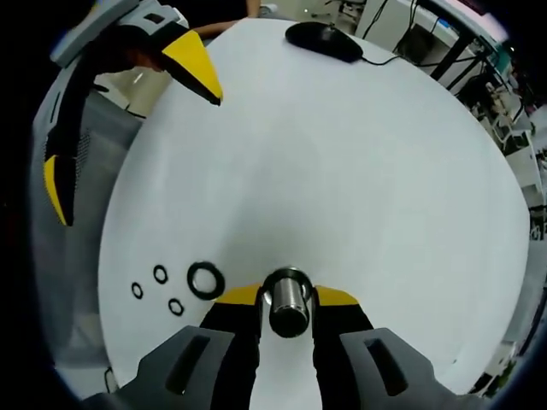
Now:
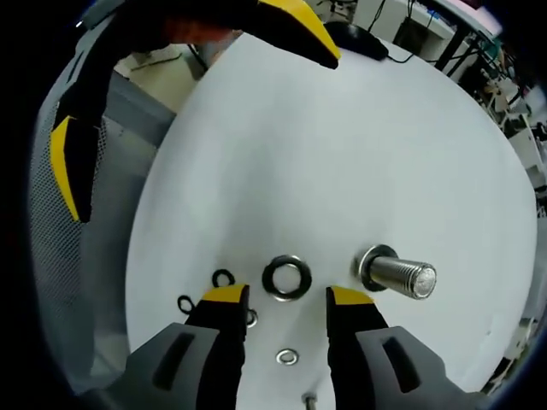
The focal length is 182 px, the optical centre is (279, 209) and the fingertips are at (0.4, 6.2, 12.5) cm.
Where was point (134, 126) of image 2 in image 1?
[107, 133]
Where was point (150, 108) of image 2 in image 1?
[119, 118]
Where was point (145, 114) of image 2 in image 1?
[115, 122]
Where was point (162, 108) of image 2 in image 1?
[130, 116]
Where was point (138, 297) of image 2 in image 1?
[110, 284]
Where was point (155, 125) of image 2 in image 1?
[125, 131]
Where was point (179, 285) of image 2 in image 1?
[149, 274]
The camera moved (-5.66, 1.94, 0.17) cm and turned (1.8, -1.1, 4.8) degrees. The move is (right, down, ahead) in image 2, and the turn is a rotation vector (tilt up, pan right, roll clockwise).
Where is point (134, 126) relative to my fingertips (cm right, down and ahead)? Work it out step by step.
Same point in image 1: (107, 133)
Lens distortion: too large to triangulate
Estimated depth ≈ 13.4 cm
Right of the camera ≈ -15.6 cm
Down from the camera ≈ -8.9 cm
From the fingertips = (right, down, depth) − fingertips = (-15.6, -8.9, 13.4) − (0.4, 6.2, 12.5) = (-16.0, -15.1, 0.9) cm
Between the fingers? no
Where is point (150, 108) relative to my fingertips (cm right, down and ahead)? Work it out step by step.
Same point in image 1: (119, 118)
Lens distortion: too large to triangulate
Estimated depth ≈ 13.5 cm
Right of the camera ≈ -13.6 cm
Down from the camera ≈ -10.7 cm
From the fingertips = (right, down, depth) − fingertips = (-13.6, -10.7, 13.5) − (0.4, 6.2, 12.5) = (-14.0, -16.9, 1.0) cm
Between the fingers? no
